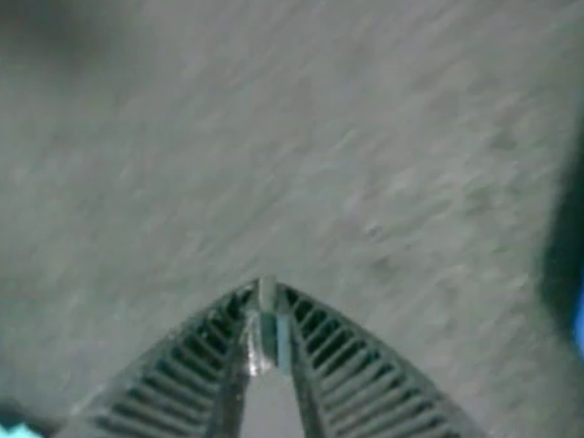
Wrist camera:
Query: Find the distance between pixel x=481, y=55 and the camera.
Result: 7.3 inches.
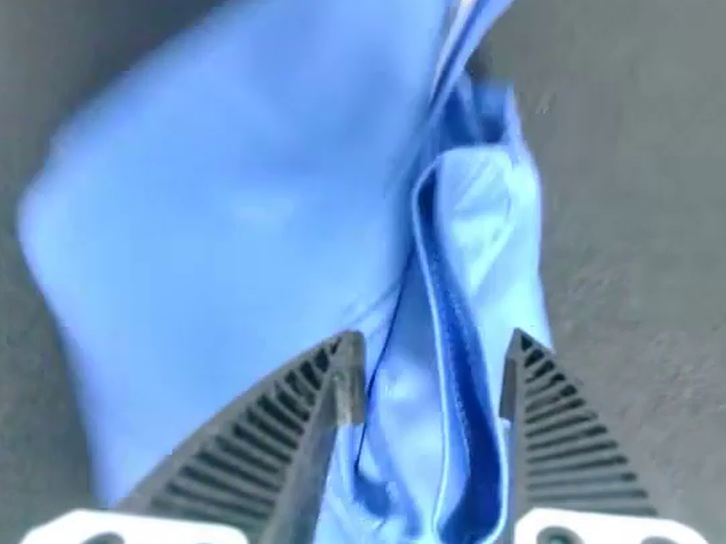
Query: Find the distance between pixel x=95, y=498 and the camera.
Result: 9.0 inches.
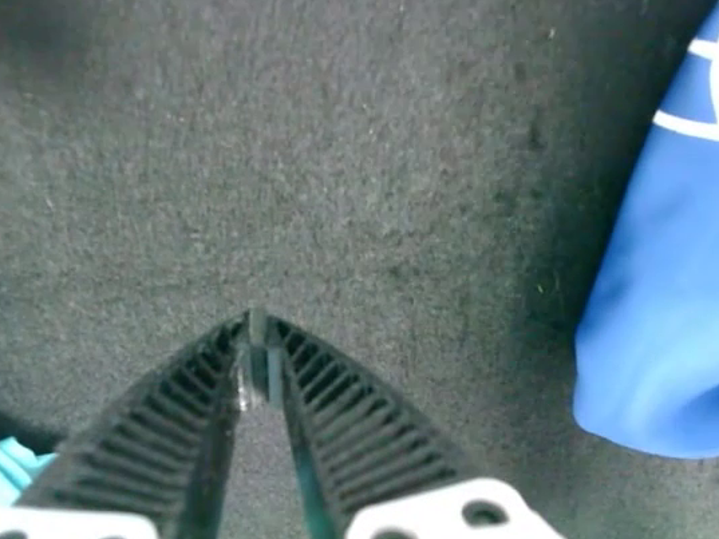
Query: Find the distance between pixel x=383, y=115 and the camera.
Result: 7.4 inches.
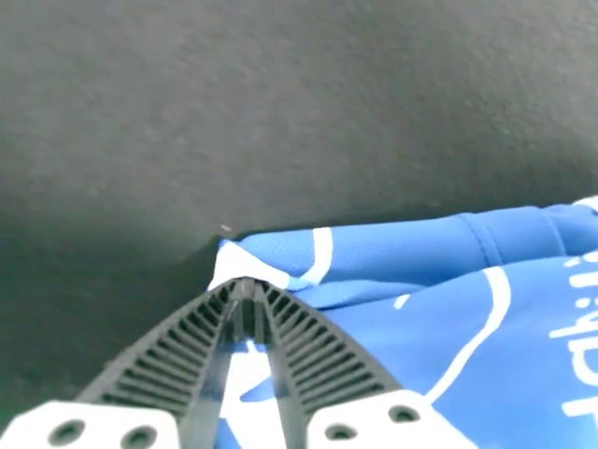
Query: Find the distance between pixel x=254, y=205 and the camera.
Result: 5.7 inches.
